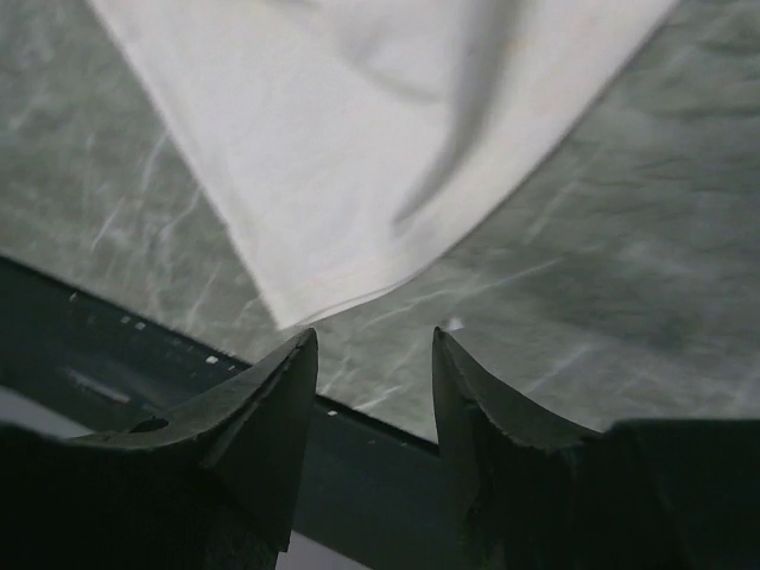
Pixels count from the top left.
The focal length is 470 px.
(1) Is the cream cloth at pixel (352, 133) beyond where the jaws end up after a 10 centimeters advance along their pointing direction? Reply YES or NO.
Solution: NO.
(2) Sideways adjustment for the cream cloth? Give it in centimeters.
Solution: Left 1.1 centimeters.
